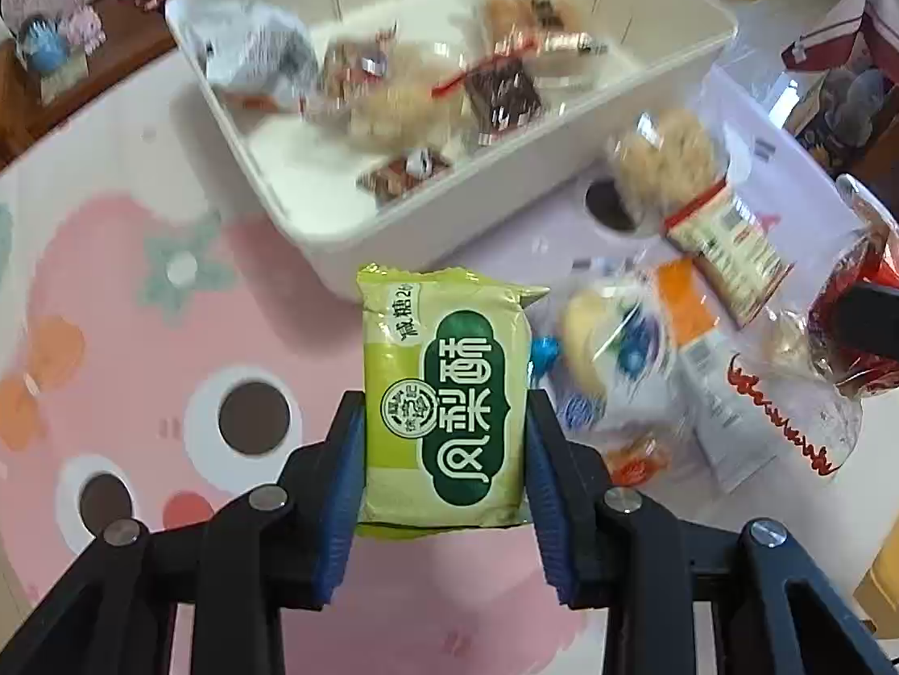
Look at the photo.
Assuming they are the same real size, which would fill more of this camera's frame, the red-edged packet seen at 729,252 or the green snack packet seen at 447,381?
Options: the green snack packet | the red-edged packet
the green snack packet
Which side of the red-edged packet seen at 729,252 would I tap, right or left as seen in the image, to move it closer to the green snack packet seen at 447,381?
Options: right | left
right
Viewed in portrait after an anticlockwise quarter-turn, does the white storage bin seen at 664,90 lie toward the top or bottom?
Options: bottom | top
top
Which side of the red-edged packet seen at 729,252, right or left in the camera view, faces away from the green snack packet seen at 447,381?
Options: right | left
right
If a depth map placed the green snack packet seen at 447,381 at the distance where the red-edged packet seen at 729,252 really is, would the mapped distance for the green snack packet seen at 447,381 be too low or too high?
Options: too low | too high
too high
